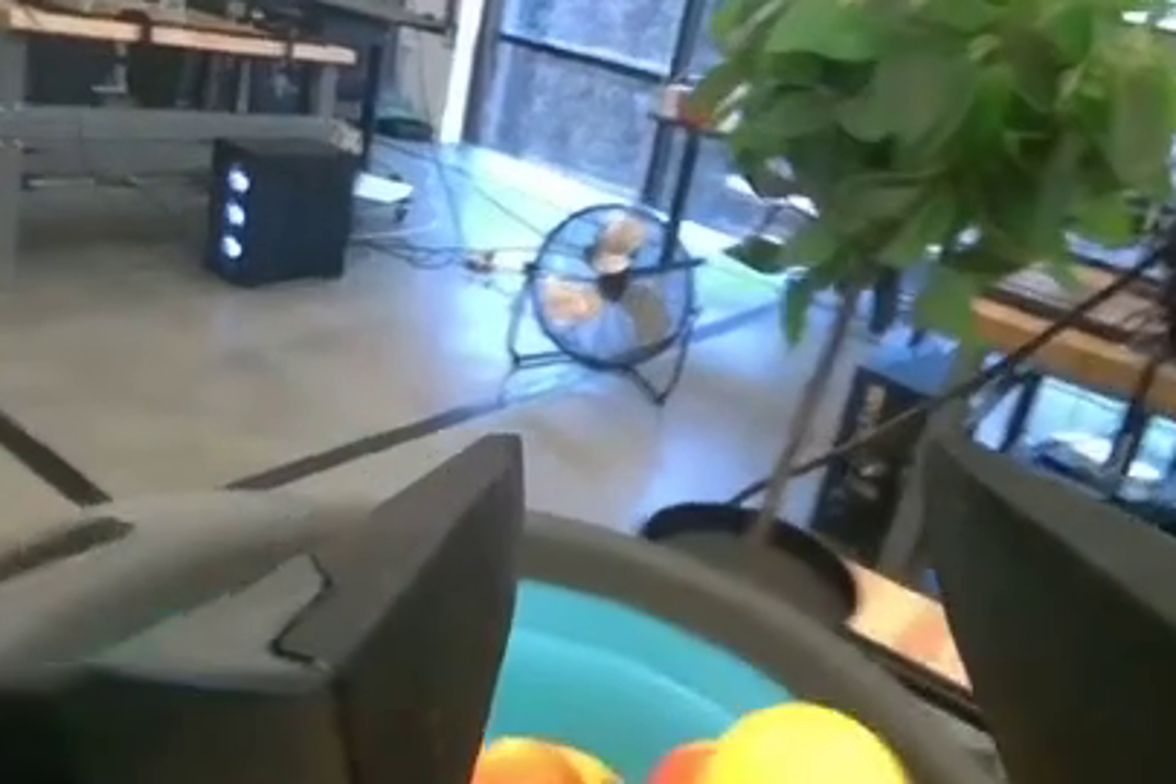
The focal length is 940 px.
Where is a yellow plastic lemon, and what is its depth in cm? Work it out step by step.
Pixel: (799, 770)
Edge pixels: (709, 763), (898, 763)
Size in the image = 898 - 709 = 189 px
True size ≈ 3.6 cm
Depth = focal length * true size / size in the image = 940 * 3.6 / 189 = 17.9 cm
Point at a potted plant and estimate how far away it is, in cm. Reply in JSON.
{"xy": [948, 94], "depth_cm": 33.2}
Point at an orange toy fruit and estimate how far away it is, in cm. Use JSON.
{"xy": [678, 776], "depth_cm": 20.6}
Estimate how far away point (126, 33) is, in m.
2.887
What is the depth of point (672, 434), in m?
2.912
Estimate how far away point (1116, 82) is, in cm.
33.7
